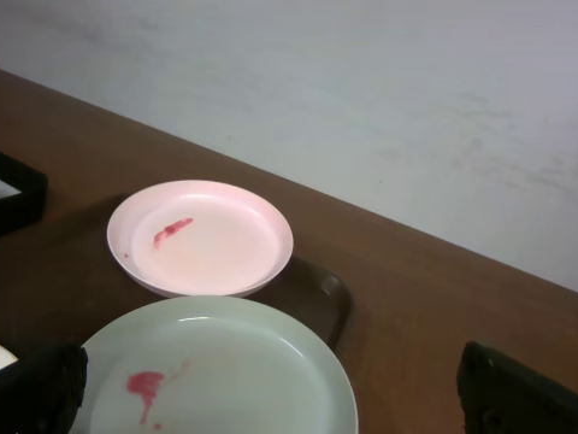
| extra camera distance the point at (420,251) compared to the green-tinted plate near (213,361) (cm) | 27 |
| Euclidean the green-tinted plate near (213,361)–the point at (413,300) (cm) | 25 |
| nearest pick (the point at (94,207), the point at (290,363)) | point at (290,363) |
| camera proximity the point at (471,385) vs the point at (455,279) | point at (471,385) |
